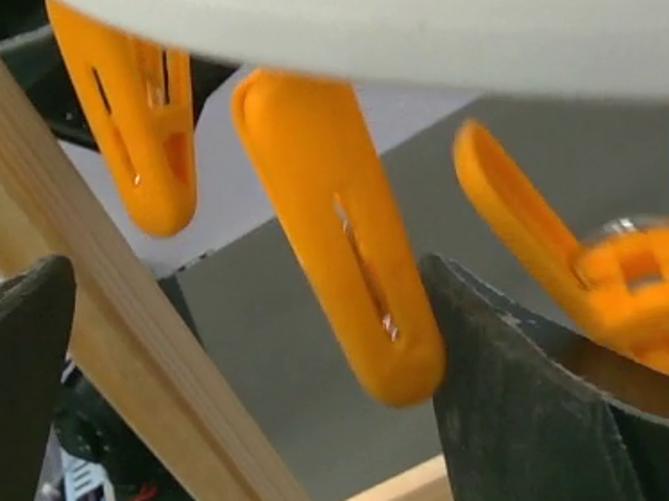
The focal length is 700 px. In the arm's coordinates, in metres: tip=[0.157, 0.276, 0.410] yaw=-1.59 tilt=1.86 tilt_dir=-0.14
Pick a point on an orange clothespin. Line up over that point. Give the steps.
Orange clothespin: pixel (303, 129)
Going straight down, the gripper lands: below the picture
Error right in the picture ≈ 0.027 m
Error up in the picture ≈ -0.032 m (as if seen from straight overhead; perspective puts the point's pixel above the landing spot)
Picture right, in the arm's axes = (cos(yaw), sin(yaw)) = (cos(-1.59), sin(-1.59)) = (-0.019, -1.000)
Picture up, in the arm's axes = (-sin(yaw), cos(yaw)) = (1.000, -0.019)
Move = error right · picture right + error up · picture up = 0.027 · (-0.019, -1.000) + (-0.032) · (1.000, -0.019) = (-0.033, -0.026) m
Target = tip + move = (0.157, 0.276) + (-0.033, -0.026) = (0.124, 0.250) m
Distance to move = √((-0.033)² + (-0.026)²) = 0.042 m
Lined up before the move (within 0.02 m)? 0.042 ≥ 0.02, so no
